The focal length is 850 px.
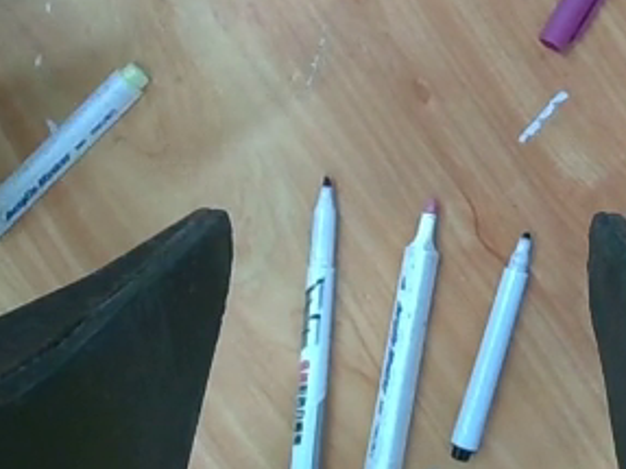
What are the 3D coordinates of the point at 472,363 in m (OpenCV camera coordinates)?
(0.060, 0.048, 0.319)

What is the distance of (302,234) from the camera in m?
0.33

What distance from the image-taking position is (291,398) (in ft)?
1.07

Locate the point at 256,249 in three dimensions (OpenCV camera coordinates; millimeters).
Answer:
(-20, 5, 329)

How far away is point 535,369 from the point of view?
0.32 meters

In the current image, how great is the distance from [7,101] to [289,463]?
17.3 centimetres

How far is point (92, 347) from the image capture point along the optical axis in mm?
99

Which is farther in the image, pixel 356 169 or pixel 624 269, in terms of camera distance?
pixel 356 169

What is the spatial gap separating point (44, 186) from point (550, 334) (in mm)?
198

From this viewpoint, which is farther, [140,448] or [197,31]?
[197,31]

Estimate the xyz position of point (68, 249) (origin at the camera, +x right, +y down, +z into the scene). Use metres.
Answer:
(-0.090, 0.004, 0.337)

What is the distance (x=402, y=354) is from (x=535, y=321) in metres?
0.05

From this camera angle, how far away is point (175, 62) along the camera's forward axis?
13.07 inches

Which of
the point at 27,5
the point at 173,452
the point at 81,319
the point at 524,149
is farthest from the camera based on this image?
the point at 27,5

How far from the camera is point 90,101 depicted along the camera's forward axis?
33.3 centimetres

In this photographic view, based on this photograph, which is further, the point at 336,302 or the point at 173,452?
the point at 336,302

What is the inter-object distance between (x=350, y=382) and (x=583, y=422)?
0.288ft

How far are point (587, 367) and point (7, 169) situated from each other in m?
0.23

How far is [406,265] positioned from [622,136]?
0.10 m

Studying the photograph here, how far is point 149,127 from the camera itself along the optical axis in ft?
1.09

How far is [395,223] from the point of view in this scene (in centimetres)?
32.3

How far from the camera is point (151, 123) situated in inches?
13.11

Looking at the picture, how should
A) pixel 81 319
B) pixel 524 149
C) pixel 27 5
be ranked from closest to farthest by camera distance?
pixel 81 319 < pixel 524 149 < pixel 27 5
